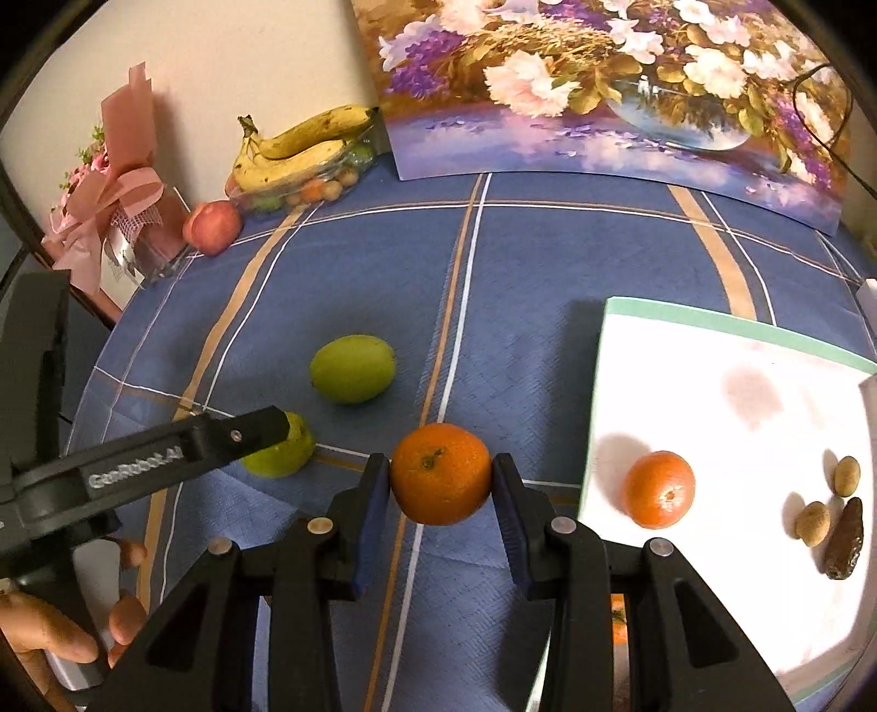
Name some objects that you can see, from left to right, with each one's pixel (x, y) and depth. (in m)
1. red apple: [211, 228], 0.331 m
2. yellow banana: [251, 171], 0.317 m
3. green lime: [266, 204], 0.355 m
4. clear fruit bowl: [331, 179], 0.322 m
5. small brown nut: [332, 190], 0.327 m
6. yellow banana: [337, 122], 0.278 m
7. small brown nut: [347, 177], 0.332 m
8. green lime: [353, 368], 0.177 m
9. green lime: [360, 156], 0.328 m

